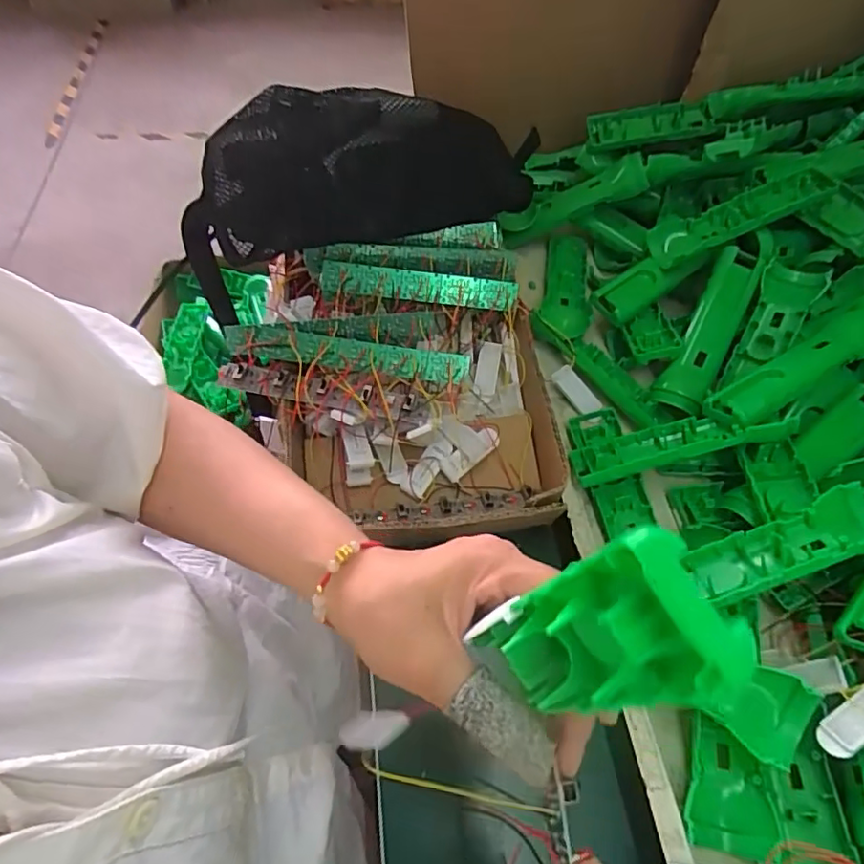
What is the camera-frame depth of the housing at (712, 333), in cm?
53.5
